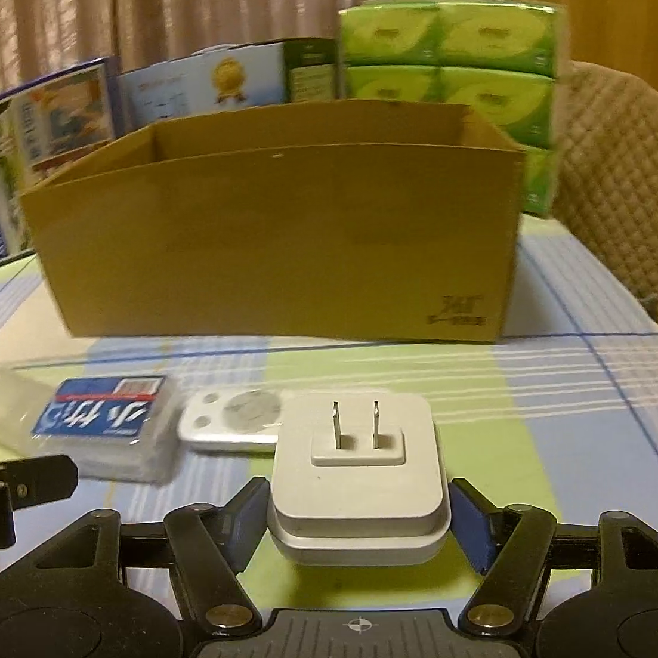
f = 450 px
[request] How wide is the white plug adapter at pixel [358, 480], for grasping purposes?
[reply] ~2.0 inches
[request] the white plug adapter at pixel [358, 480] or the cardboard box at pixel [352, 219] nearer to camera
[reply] the white plug adapter
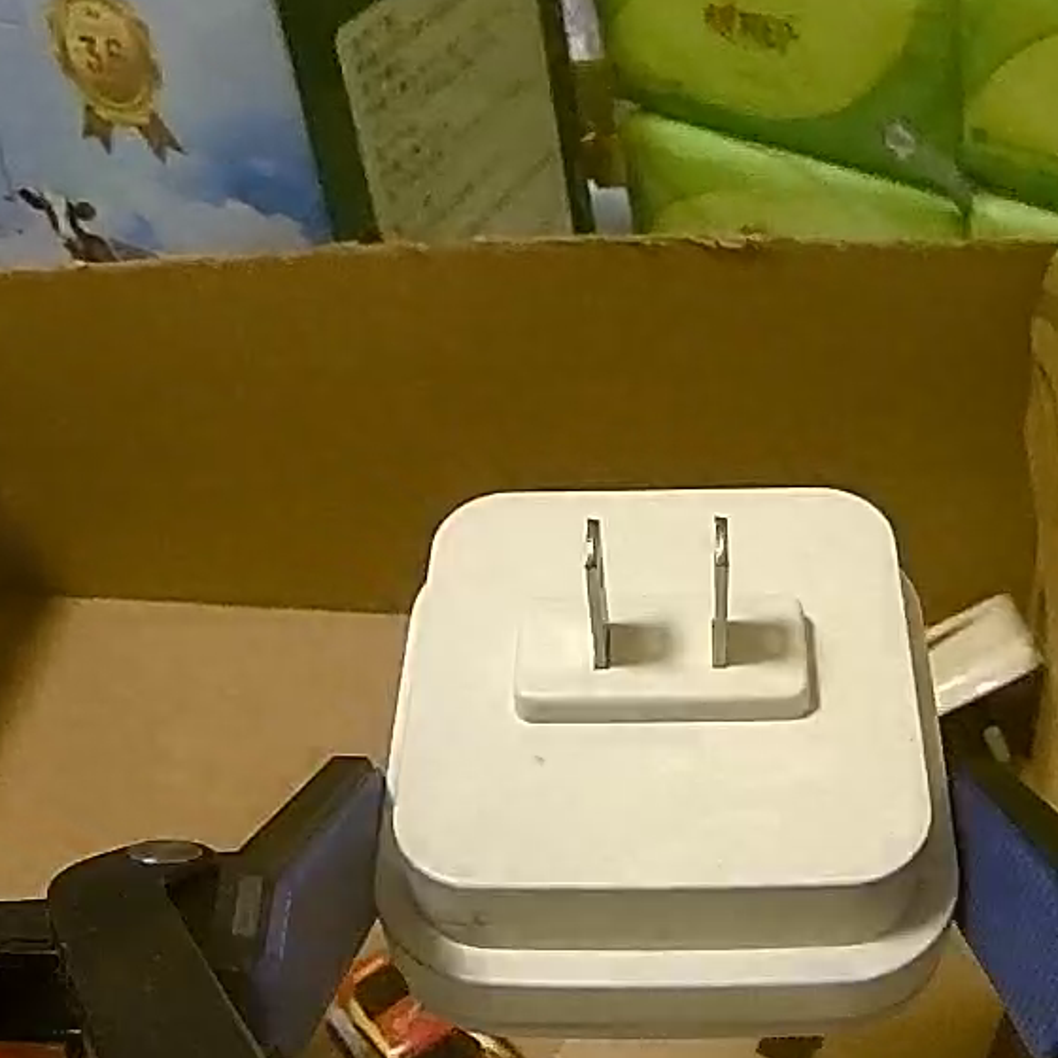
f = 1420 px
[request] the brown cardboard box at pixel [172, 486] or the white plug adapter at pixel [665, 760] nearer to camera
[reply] the white plug adapter
